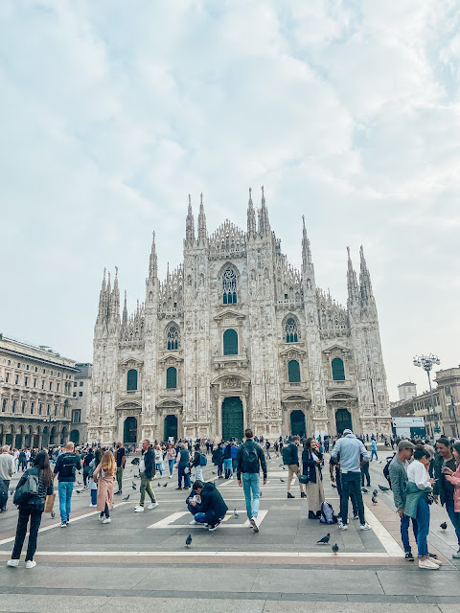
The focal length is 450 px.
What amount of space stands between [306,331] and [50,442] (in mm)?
34260

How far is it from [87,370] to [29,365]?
15.5m

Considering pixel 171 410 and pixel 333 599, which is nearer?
pixel 333 599

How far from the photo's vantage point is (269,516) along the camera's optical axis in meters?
9.37

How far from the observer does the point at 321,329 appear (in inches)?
1609

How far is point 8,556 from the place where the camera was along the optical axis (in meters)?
7.01

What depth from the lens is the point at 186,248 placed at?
44.2 metres

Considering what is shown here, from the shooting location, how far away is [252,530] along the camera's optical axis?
8.07m

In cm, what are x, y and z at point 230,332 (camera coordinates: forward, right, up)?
(4228, 5, -248)

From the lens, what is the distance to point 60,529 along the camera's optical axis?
9.05 meters

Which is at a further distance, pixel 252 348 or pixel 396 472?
pixel 252 348

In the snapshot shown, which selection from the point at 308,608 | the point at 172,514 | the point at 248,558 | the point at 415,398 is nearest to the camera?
the point at 308,608

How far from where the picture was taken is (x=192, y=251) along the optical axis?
44.0 metres

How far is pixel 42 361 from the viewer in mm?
53219

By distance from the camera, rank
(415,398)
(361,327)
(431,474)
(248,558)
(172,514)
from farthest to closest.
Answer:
(415,398), (361,327), (431,474), (172,514), (248,558)

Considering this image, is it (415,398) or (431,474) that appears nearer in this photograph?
(431,474)

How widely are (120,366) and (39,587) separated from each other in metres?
38.8

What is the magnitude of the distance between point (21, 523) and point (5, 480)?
5162mm

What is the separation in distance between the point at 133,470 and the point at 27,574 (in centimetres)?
1835

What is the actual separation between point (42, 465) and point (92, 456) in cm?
833

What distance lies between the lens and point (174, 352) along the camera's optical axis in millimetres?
42500

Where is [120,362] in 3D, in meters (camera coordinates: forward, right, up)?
(43.28, -10.55, -5.39)

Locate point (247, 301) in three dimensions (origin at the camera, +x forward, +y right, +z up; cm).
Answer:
(4228, 167, 50)
